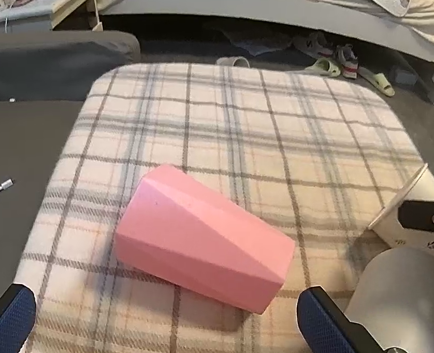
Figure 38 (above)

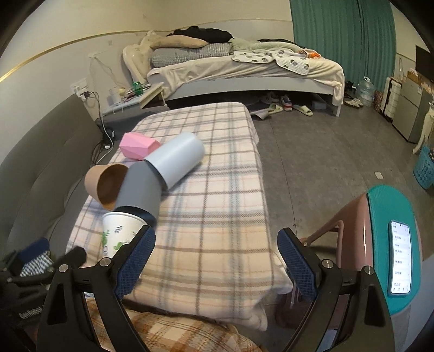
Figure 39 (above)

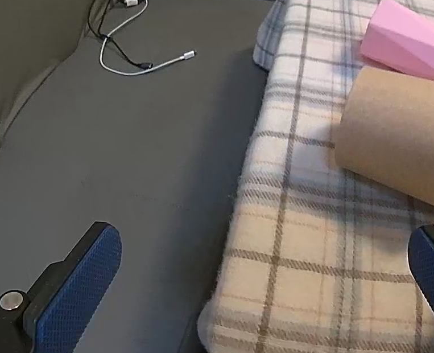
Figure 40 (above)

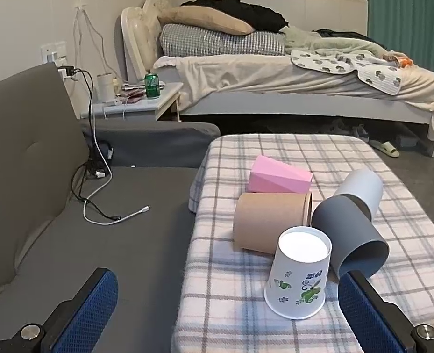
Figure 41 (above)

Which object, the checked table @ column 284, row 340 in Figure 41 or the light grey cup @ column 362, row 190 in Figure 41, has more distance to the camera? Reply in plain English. Comparing the light grey cup @ column 362, row 190 in Figure 41 and the checked table @ column 284, row 340 in Figure 41, the more distant object is the light grey cup.
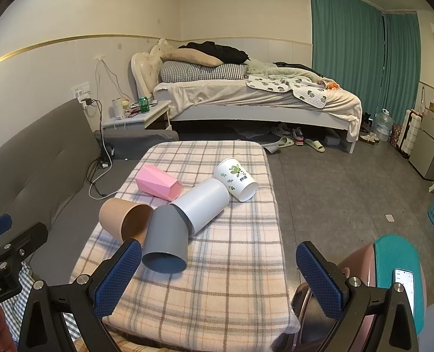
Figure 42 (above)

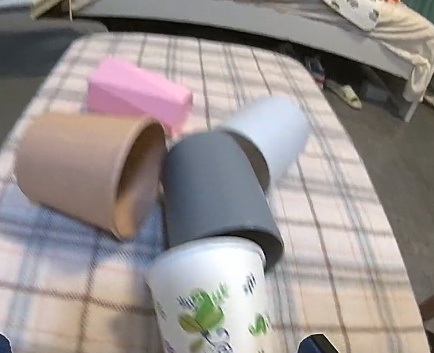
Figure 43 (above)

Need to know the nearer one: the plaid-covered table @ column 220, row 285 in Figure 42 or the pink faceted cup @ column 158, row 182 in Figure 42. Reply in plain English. Between the pink faceted cup @ column 158, row 182 in Figure 42 and the plaid-covered table @ column 220, row 285 in Figure 42, the nearer to the camera turns out to be the plaid-covered table.
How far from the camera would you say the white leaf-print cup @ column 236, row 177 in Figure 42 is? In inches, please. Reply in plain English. The white leaf-print cup @ column 236, row 177 in Figure 42 is at a depth of 14.9 in.
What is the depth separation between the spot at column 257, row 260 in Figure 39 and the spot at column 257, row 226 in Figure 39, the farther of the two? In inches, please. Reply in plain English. From the viewpoint, the spot at column 257, row 226 in Figure 39 is farther than the spot at column 257, row 260 in Figure 39 by approximately 1.3 in.
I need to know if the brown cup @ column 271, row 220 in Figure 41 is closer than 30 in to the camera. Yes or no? yes
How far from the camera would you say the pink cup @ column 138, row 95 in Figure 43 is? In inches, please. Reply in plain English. The pink cup @ column 138, row 95 in Figure 43 has a depth from the camera of 12.8 in.
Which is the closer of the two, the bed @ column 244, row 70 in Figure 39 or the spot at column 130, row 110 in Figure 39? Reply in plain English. For the bed @ column 244, row 70 in Figure 39 versus the spot at column 130, row 110 in Figure 39, closer to the camera is the spot at column 130, row 110 in Figure 39.
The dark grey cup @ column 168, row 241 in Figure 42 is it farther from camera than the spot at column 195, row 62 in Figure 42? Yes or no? no
